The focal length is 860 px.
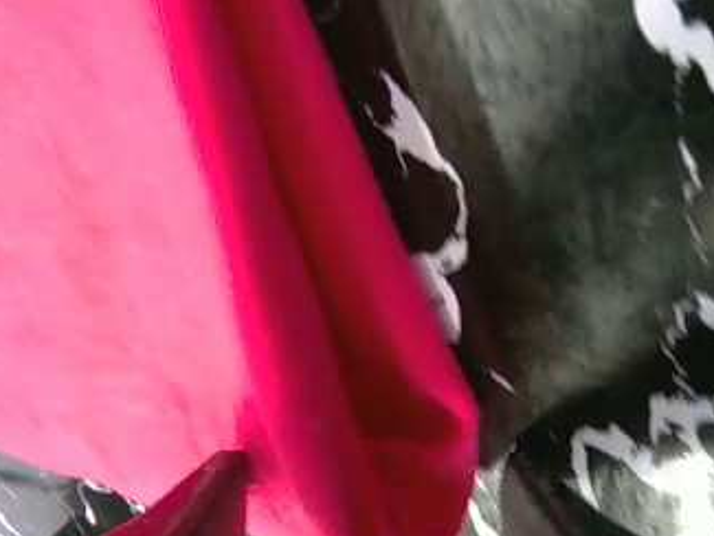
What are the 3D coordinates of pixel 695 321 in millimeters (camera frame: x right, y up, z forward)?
(42, -7, 106)

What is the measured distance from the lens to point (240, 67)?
11.0 centimetres

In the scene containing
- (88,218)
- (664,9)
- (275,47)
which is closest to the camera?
(664,9)

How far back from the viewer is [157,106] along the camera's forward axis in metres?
0.118

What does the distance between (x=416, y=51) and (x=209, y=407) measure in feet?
0.258

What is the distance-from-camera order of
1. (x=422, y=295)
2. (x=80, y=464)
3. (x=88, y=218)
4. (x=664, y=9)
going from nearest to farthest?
(x=664, y=9) < (x=422, y=295) < (x=88, y=218) < (x=80, y=464)

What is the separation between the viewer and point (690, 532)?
0.422 ft

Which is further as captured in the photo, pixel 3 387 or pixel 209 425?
pixel 3 387

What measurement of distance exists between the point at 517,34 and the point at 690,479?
6.9 cm

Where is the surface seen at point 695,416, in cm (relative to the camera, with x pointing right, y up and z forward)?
(4.6, -2.0, 11.5)

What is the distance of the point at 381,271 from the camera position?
4.81 inches

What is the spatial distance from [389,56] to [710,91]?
3.9 cm

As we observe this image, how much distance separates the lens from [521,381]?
0.131 m

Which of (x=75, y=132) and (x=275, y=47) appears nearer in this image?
(x=275, y=47)

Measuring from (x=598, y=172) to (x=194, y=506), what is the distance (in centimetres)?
6.6

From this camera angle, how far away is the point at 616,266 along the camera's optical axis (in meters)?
0.109

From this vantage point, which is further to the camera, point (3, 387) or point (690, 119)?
point (3, 387)

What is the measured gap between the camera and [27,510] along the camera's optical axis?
0.368 metres

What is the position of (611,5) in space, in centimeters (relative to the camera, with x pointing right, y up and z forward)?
(2.6, 2.7, 9.0)

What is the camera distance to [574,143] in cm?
10.2

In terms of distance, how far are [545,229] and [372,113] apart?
0.091ft

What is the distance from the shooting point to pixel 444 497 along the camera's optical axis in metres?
0.138

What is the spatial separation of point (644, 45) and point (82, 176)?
0.093m
